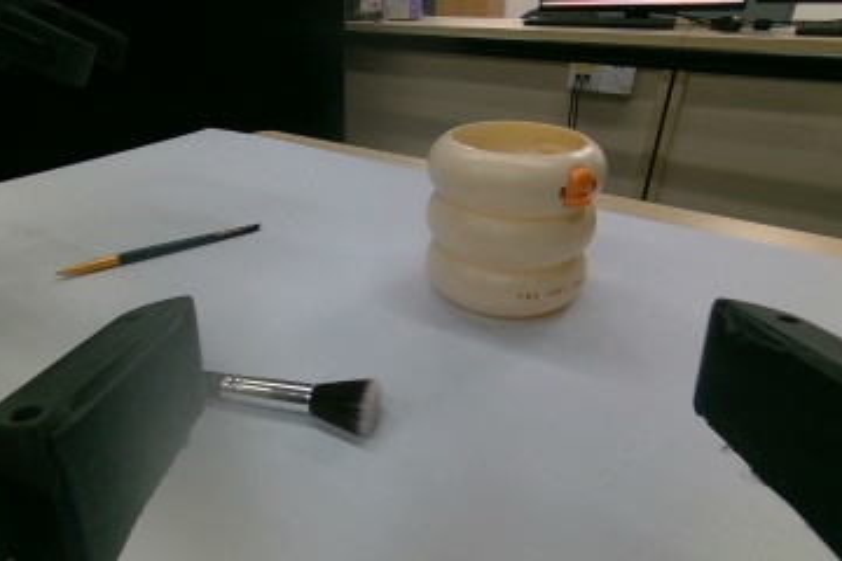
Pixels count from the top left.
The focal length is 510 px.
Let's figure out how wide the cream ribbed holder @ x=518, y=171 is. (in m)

about 0.097 m

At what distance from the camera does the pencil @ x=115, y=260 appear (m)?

about 0.363 m

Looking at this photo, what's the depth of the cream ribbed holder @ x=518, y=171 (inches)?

about 10.2 in

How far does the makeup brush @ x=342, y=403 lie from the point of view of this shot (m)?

about 0.225 m

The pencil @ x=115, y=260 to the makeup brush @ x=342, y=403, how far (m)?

about 0.236 m

